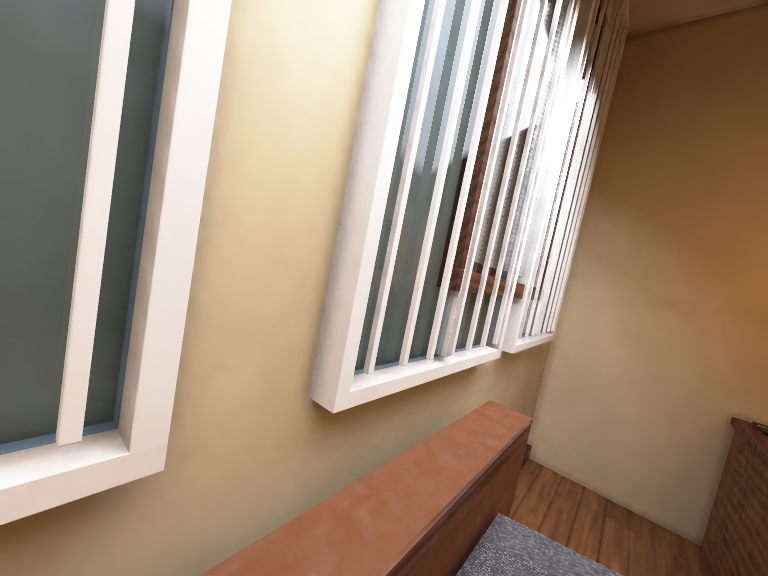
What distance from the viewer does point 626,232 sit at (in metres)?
2.065

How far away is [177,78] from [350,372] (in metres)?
0.454

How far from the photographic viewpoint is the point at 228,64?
0.381m

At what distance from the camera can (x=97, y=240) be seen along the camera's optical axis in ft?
0.884

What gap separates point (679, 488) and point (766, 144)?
198.0cm

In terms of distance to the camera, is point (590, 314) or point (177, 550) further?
point (590, 314)

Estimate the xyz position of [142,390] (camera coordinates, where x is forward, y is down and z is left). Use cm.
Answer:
(31.9, 10.4, 24.4)

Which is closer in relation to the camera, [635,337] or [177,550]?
[177,550]

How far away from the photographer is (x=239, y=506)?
520mm

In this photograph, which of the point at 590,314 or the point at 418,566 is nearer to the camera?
the point at 418,566

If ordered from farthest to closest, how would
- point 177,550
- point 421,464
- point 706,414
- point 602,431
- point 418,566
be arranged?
point 602,431 > point 706,414 > point 421,464 > point 418,566 > point 177,550

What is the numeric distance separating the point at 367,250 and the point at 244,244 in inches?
7.45

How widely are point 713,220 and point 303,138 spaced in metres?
2.429

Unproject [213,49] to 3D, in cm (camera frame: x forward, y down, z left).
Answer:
(30.7, -23.2, 16.6)

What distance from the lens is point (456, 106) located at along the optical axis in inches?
25.31

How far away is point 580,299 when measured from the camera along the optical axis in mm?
2204

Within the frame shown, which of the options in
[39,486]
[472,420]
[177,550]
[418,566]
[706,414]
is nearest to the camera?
[39,486]

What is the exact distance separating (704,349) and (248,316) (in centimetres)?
246.1

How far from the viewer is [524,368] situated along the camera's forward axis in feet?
6.061

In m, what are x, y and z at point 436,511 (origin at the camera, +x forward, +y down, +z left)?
(0.531, 0.376, -0.088)

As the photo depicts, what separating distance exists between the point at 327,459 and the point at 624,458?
7.352ft

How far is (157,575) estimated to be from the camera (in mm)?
439

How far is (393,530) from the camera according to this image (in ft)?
1.564
